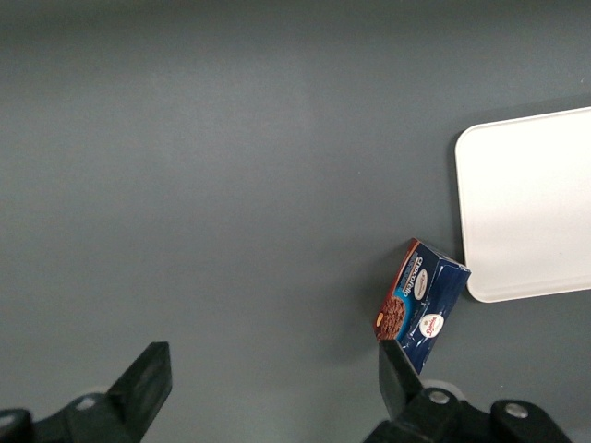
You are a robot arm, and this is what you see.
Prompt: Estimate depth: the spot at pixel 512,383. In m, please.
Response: ~0.571 meters.

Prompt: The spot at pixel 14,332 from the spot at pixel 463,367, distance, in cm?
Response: ~71.9 centimeters.

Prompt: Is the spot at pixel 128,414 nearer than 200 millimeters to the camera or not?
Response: Yes.

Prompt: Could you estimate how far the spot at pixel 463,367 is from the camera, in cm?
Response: ~57.2 centimeters.

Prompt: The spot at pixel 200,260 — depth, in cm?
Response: ~54.4 centimeters.

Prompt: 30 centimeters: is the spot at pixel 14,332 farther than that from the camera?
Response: Yes.

